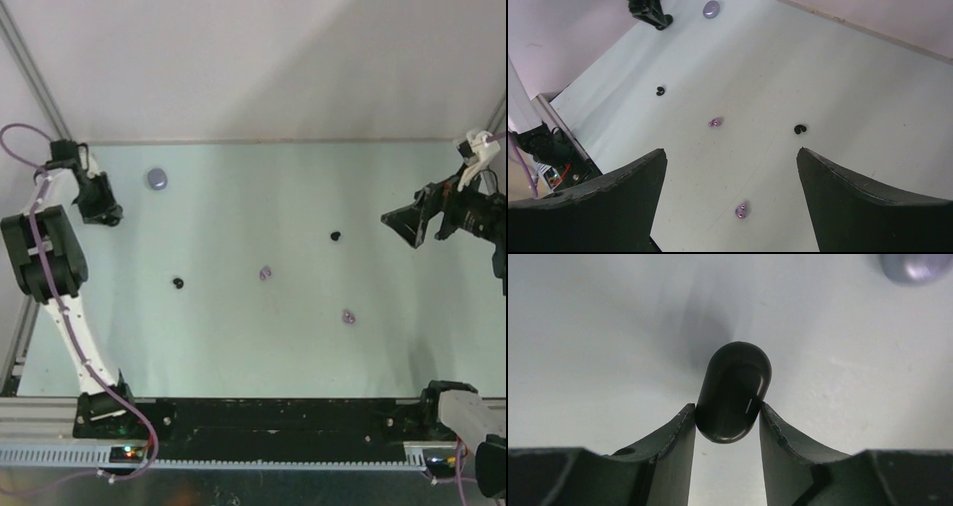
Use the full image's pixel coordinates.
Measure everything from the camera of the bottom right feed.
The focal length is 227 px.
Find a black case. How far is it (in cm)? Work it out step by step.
Pixel: (733, 385)
Edge pixels: (716, 442), (749, 343)
Span in pixels = √((749 − 716)² + (442 − 343)²) = 104 px
True span ≈ 6.4 cm
Depth = focal length × true span / span in pixels = 227 × 6.4 / 104 = 14.0 cm
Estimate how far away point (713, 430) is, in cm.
13.8
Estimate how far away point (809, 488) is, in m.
0.057
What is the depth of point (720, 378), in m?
0.129
